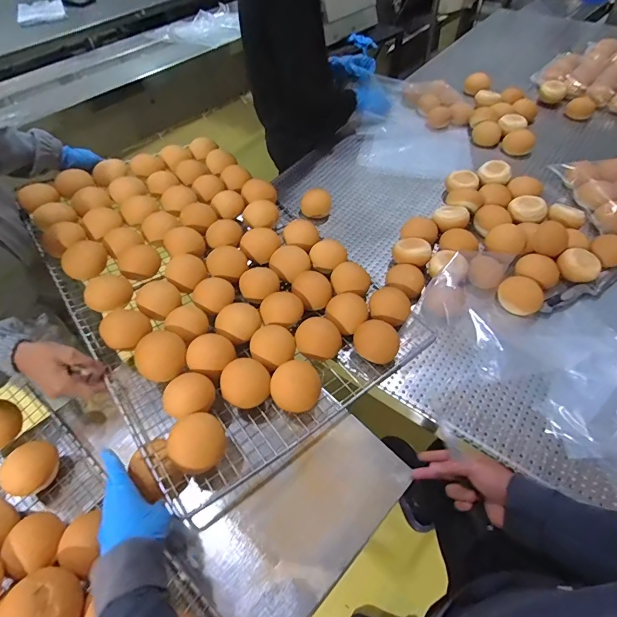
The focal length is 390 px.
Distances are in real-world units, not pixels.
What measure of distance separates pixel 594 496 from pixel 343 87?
1.142 metres

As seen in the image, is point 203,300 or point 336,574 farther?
point 203,300

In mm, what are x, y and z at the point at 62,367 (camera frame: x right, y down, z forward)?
(-371, 89, 583)

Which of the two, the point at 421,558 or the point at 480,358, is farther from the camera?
the point at 421,558

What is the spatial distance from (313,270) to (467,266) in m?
0.310

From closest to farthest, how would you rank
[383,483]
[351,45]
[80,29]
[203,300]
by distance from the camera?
[383,483], [203,300], [351,45], [80,29]

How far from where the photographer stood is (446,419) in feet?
2.070

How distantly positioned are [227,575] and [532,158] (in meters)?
1.178

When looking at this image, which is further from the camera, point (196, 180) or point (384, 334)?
point (196, 180)

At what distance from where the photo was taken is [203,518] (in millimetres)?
556

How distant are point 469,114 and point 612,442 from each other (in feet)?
3.278

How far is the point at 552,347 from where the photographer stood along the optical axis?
2.288 feet

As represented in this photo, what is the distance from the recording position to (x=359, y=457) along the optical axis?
60.4 cm

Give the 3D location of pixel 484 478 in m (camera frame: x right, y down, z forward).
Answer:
(0.229, 0.220, 0.501)

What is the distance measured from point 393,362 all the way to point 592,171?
725 millimetres

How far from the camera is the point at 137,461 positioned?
563mm

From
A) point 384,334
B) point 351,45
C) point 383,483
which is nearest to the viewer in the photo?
point 383,483

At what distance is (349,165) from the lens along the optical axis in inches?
43.25

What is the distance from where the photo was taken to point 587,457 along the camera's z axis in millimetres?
578

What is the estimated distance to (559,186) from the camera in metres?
1.002

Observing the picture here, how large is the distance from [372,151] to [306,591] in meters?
1.066

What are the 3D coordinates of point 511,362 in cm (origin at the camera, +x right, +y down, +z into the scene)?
(36.3, 9.7, 68.9)

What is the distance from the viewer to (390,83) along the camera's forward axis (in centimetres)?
122.9
